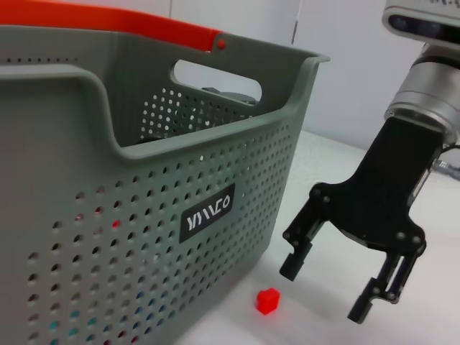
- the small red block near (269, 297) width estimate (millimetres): 18
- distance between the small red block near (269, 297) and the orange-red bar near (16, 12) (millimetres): 325
